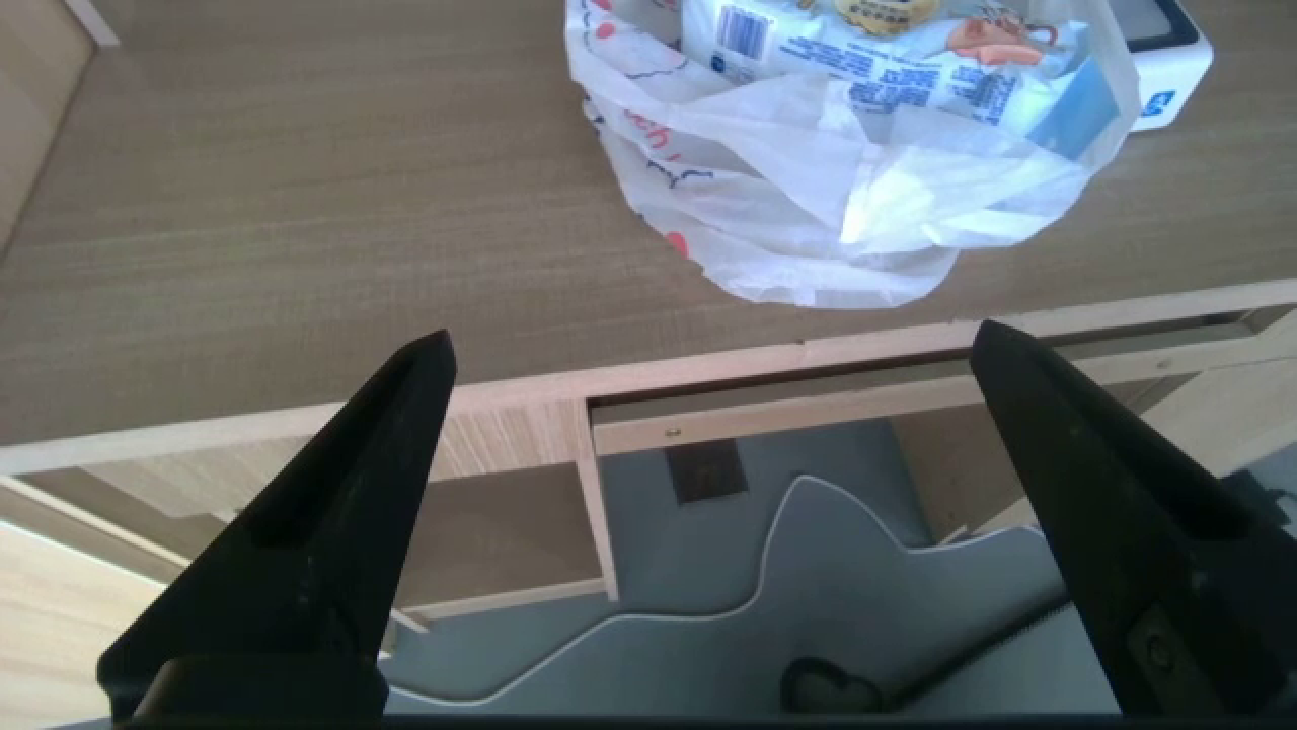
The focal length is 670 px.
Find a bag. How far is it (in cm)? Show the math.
Pixel: (825, 199)
Endpoints: (608, 154), (1115, 154)
Size in the image = 1115 − 608 = 507 px
Actual size ≈ 26.3 cm
Depth = focal length × actual size / size in the image = 670 × 26.3 / 507 = 34.8 cm
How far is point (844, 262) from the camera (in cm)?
34.3
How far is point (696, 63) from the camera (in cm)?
37.0
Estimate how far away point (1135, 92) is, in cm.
33.0
